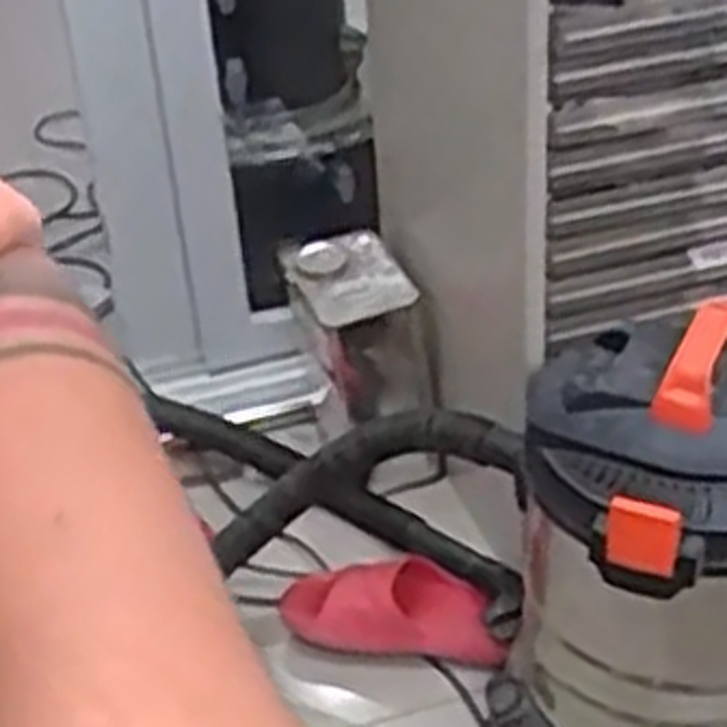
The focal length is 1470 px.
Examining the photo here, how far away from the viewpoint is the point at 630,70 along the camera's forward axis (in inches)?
46.52

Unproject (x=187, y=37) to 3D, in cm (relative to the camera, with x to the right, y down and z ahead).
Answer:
(-17.8, -32.9, 154.1)

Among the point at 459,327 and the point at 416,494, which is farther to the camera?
the point at 416,494

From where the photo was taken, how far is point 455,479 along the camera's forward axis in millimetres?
1589

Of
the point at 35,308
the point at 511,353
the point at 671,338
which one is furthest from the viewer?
the point at 511,353

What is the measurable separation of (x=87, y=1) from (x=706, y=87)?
0.656 meters

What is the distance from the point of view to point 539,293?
49.75 inches

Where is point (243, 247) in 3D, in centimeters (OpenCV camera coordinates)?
(-13.3, -12.8, 167.4)

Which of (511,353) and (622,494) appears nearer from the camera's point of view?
(622,494)

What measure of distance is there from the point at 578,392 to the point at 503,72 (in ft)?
0.931

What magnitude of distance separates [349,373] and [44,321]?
1205 mm

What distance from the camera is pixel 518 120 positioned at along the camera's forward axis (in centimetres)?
120.8

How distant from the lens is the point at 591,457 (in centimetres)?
106.7

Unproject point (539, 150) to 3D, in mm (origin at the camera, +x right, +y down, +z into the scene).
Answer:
(143, -171, 1196)

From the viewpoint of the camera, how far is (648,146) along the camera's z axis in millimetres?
1196

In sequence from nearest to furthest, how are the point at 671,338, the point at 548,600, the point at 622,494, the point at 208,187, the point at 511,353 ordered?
the point at 622,494, the point at 671,338, the point at 548,600, the point at 511,353, the point at 208,187

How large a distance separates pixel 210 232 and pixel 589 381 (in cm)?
63.4

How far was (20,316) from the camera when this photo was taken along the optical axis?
36.9 centimetres

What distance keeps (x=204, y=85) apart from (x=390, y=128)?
0.206 meters

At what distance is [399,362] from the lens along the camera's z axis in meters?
1.547

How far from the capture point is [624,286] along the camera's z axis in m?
1.310

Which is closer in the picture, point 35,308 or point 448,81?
point 35,308

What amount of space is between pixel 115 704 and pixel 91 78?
1.406 meters
